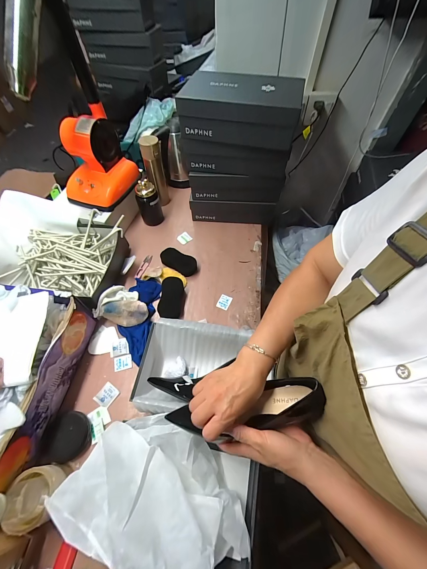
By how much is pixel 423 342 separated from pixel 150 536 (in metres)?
0.489

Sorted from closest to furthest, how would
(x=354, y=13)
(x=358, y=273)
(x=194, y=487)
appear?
(x=358, y=273) → (x=194, y=487) → (x=354, y=13)

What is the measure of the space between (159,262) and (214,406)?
21.49 inches

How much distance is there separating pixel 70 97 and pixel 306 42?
85.3cm

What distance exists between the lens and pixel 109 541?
0.354 metres

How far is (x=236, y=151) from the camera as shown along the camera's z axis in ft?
2.067

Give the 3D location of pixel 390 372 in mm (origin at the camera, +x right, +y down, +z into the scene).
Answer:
(160, 80, 209)

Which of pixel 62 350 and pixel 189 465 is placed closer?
pixel 189 465

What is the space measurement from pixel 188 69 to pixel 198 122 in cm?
107.7

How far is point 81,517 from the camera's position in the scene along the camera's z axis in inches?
14.87

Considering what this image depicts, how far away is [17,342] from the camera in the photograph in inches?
18.70

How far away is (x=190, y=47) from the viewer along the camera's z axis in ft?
3.914

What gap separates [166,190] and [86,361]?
2.189 ft

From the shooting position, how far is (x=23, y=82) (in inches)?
18.87

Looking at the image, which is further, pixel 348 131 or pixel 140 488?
pixel 348 131

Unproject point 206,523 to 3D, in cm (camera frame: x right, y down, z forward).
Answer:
(-1.2, 42.1, 40.7)

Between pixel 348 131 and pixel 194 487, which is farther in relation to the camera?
pixel 348 131

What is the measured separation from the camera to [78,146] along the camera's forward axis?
682 mm

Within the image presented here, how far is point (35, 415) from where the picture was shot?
0.473 meters

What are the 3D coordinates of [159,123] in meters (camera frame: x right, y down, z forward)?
(-0.210, -0.622, 0.894)

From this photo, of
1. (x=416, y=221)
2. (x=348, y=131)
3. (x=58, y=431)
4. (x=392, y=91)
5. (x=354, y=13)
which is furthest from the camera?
(x=348, y=131)

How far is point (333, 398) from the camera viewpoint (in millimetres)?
272

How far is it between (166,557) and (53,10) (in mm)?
1056
